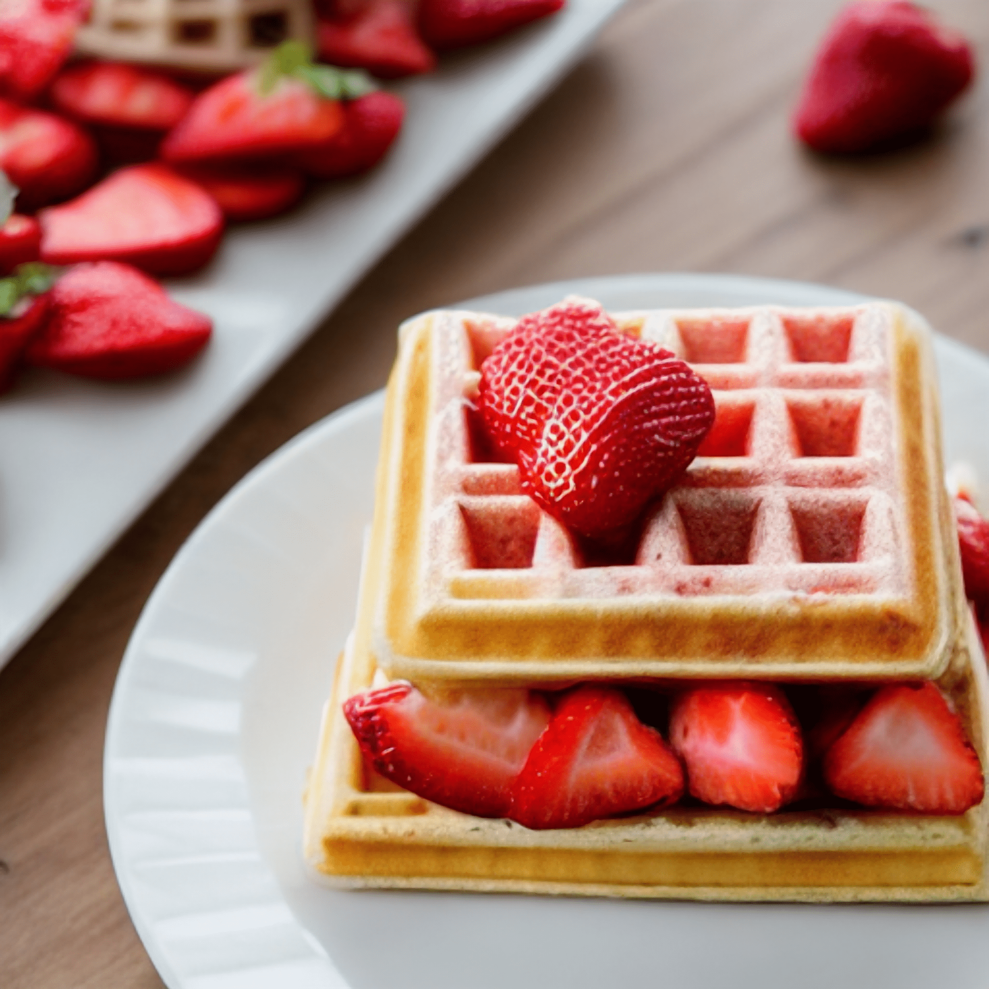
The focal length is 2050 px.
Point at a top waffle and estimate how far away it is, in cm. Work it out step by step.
Pixel: (713, 550)
Edges: (372, 550), (940, 490)
Apparent size = sqrt((940 - 372)**2 + (550 - 490)**2) = 571 px
Actual size ~ 10.2 cm
Depth = focal length * actual size / apparent size = 2050 * 10.2 / 571 = 36.6 cm
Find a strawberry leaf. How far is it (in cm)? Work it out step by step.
Pixel: (311, 74)
Edges: (263, 63), (376, 88)
Apparent size = sqrt((376 - 263)**2 + (88 - 63)**2) = 116 px
Actual size ~ 3.0 cm
Depth = focal length * actual size / apparent size = 2050 * 3.0 / 116 = 53.0 cm
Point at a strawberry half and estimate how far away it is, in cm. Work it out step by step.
Pixel: (590, 415)
Edges: (501, 341), (671, 484)
Apparent size = sqrt((671 - 501)**2 + (484 - 341)**2) = 222 px
Actual size ~ 3.9 cm
Depth = focal length * actual size / apparent size = 2050 * 3.9 / 222 = 36.0 cm
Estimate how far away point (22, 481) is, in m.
0.466
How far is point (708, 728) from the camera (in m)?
0.357
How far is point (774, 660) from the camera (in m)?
0.347
